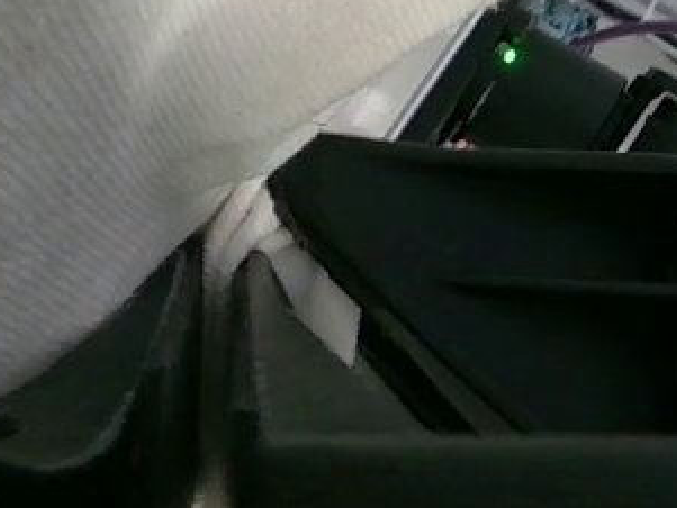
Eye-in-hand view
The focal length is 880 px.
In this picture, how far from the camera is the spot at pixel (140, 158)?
Approximately 0.112 meters.
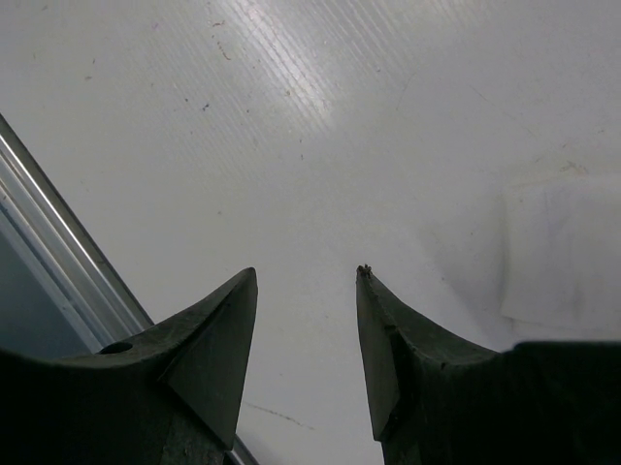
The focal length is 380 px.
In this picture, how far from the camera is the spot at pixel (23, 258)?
Approximately 0.389 meters.
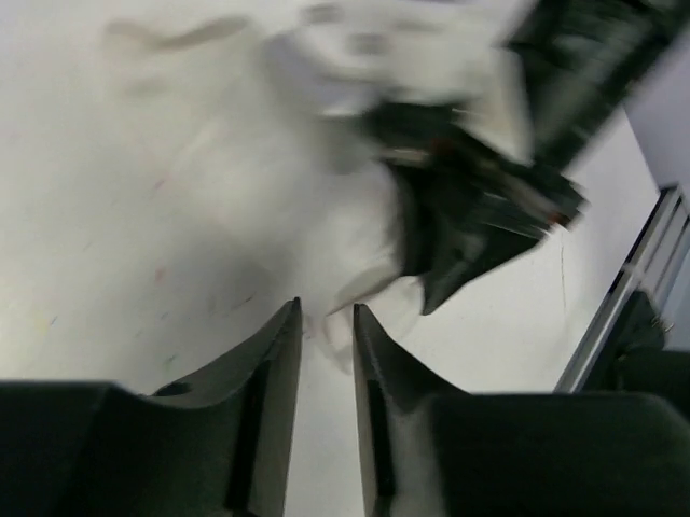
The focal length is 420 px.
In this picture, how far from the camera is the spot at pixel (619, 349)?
Approximately 0.378 meters.
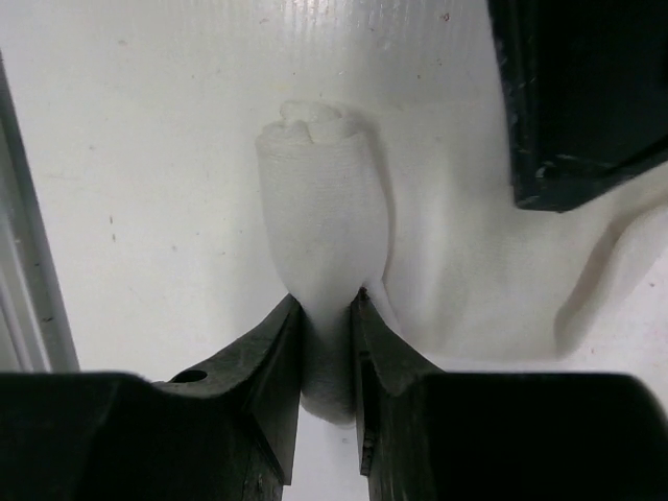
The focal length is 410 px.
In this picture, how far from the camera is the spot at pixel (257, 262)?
Approximately 0.163 meters.
